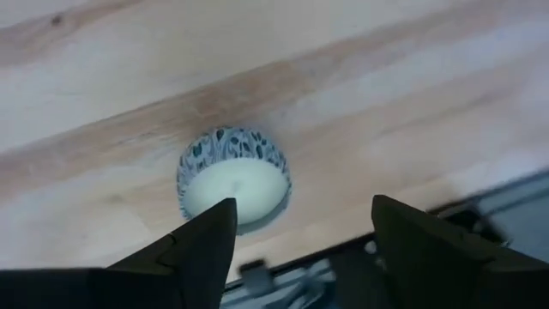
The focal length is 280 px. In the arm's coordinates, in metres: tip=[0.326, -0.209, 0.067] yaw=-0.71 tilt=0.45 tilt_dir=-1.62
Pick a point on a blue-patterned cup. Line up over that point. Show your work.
Blue-patterned cup: at (232, 175)
Spot straight below the gripper: (268, 133)
Gap right in the image ≈ -0.022 m
Gap up in the image ≈ -0.013 m
Image right, in the arm's axes = (cos(yaw), sin(yaw)) = (cos(-0.71), sin(-0.71)) = (0.758, -0.652)
Image up, in the arm's axes = (-sin(yaw), cos(yaw)) = (0.652, 0.758)
Move = gap right × image right + gap up × image up = -0.022 × (0.758, -0.652) + (-0.013) × (0.652, 0.758) = (-0.025, 0.004) m
New position = tip + move = (0.326, -0.209) + (-0.025, 0.004) = (0.301, -0.205) m
Length of the move = √((-0.025)² + 0.004²) = 0.025 m
Lined up before moving (within 0.02 m)? 0.025 ≥ 0.02, so no
